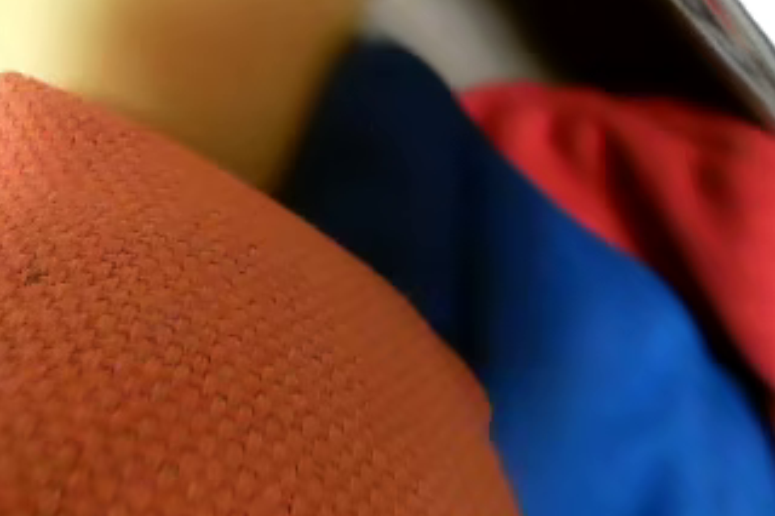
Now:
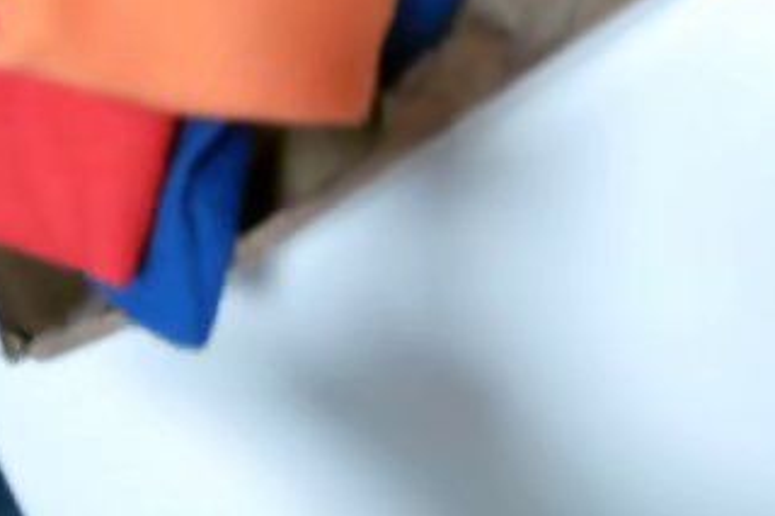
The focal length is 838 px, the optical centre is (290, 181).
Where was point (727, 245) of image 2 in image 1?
out of view
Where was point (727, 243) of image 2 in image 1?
out of view
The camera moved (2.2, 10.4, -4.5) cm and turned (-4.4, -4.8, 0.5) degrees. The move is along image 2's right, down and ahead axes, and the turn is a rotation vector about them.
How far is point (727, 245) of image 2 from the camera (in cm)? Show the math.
In image 1: out of view, so can't triangulate
Estimated depth ≈ 20.2 cm
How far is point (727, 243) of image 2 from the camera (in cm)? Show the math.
In image 1: out of view, so can't triangulate
Estimated depth ≈ 20.2 cm
